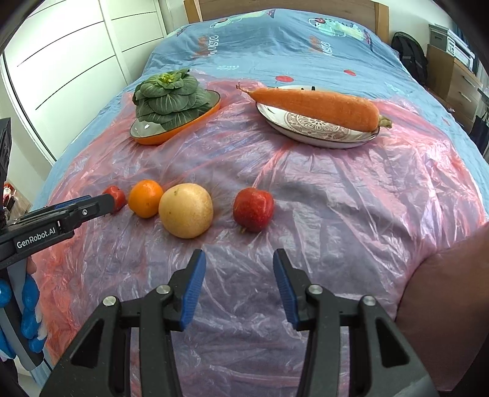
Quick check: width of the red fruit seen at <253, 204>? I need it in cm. Just about 3.2 cm.
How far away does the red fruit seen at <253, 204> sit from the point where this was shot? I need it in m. The red fruit seen at <253, 204> sits about 0.145 m away.
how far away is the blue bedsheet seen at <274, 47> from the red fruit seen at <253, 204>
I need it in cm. My estimate is 78.2 cm.
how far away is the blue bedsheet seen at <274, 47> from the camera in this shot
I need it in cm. Approximately 56.3 cm.
